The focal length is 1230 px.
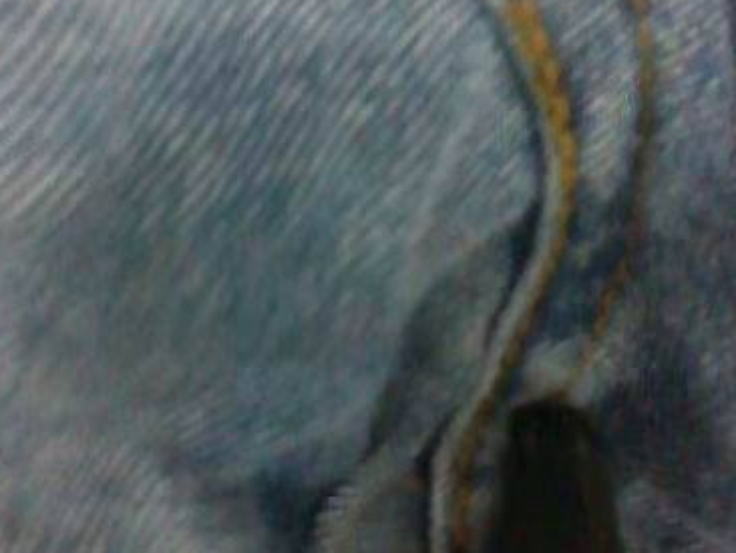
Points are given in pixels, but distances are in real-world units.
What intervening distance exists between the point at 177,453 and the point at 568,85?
0.049 metres

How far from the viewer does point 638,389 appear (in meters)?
0.121

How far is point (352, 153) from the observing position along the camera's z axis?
0.109 m

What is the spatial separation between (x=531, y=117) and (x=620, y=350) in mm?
25

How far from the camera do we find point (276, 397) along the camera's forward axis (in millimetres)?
116

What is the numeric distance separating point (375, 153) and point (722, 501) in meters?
0.051

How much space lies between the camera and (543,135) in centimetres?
11.1

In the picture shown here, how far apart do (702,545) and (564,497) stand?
30mm

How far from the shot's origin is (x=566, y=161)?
0.369 feet

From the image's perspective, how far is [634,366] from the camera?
0.120 meters

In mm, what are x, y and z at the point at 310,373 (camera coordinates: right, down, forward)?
(-5, 9, 116)

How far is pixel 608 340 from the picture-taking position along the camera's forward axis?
0.392 feet

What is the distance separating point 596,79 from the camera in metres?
0.111

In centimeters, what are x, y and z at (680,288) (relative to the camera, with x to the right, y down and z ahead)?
(3.0, 0.1, 11.8)

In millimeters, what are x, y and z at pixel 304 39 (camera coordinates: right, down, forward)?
(-5, -21, 105)

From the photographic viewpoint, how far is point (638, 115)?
0.369 feet

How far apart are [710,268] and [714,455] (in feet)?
0.064
